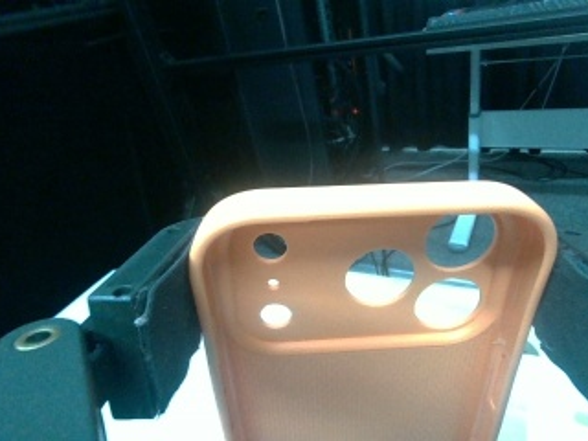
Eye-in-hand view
Please report the distance between the lens and pixel <135, 169>. I need it in centimetres. Just the number. Answer: 141.9
Depth of pixel <252, 162> from the viewer? I need it in centimetres. Just the number. Answer: 154.6
I'm trying to tell which is farther from the camera, pixel <146, 397> or pixel <232, 372>. Answer: pixel <232, 372>
Find the depth of pixel <434, 175>. I need it in centimetres. Just the number. Answer: 192.6
